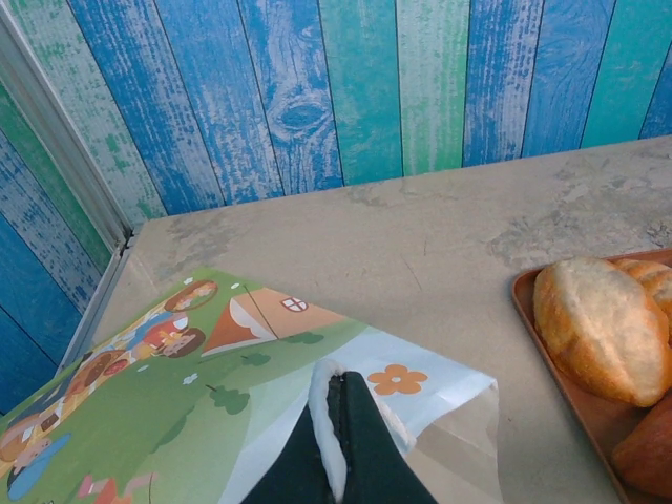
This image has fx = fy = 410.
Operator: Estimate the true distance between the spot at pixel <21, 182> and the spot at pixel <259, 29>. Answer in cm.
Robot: About 33.9 centimetres.
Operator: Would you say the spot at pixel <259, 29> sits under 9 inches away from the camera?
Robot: no
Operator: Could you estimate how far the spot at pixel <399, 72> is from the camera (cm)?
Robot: About 55.4 centimetres.
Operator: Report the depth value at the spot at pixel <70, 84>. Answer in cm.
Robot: It's 52.0 centimetres away.
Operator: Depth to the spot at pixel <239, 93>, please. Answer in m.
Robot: 0.551 metres.
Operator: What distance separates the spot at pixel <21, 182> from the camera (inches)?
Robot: It's 18.8 inches away.
